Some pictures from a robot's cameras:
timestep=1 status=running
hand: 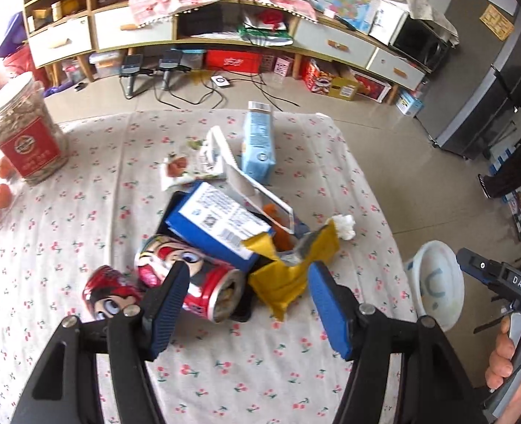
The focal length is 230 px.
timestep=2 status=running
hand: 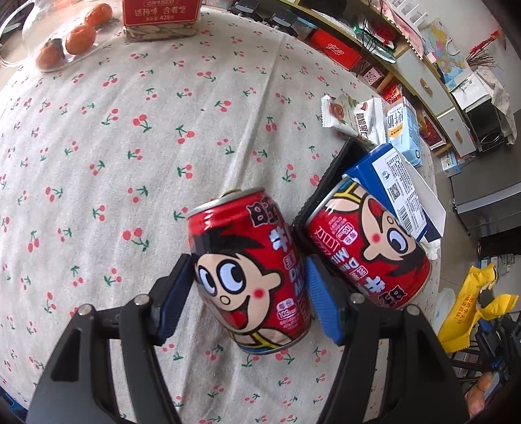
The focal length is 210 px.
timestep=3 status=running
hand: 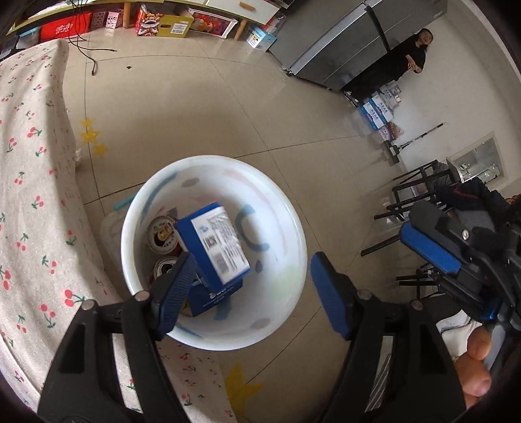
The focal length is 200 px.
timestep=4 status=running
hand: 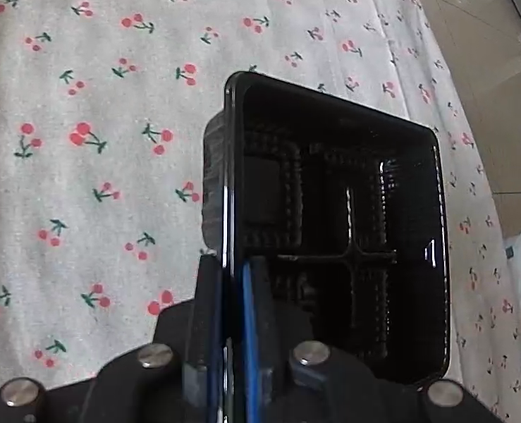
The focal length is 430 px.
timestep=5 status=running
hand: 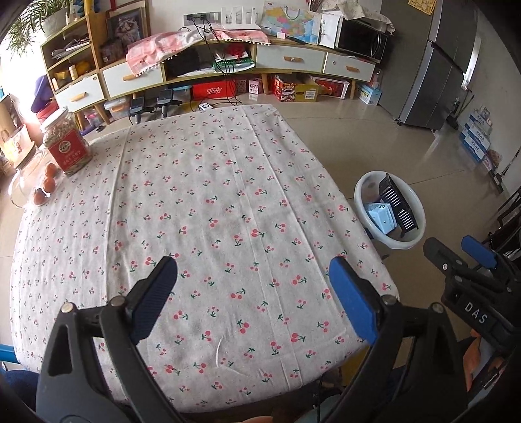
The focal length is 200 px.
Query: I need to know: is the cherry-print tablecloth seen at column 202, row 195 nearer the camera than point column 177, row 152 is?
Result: yes
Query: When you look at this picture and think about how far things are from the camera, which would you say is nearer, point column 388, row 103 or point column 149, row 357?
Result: Point column 149, row 357 is the nearer one.
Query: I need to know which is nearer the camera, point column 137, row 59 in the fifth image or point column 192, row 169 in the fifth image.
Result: Point column 192, row 169 in the fifth image sits closer.
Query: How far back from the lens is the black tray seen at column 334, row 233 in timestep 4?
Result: 6.1 inches or so.
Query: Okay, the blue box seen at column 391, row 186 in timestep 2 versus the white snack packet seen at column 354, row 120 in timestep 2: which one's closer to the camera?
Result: That would be the blue box.
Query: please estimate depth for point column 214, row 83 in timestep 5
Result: Its depth is about 42.2 inches.
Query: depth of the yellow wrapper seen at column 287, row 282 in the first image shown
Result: It's 8.1 inches away.
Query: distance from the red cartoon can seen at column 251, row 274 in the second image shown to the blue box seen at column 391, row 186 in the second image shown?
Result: 5.1 inches
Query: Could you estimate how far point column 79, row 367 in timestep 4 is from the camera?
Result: 6.4 inches.
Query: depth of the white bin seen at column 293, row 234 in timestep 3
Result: Around 8.8 inches.
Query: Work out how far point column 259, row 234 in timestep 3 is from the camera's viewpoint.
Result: It's roughly 10.6 inches from the lens.
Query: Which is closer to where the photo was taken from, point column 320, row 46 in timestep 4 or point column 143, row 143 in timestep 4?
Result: Point column 143, row 143 in timestep 4, I think.
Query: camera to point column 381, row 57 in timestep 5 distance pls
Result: Roughly 37.4 inches from the viewpoint.
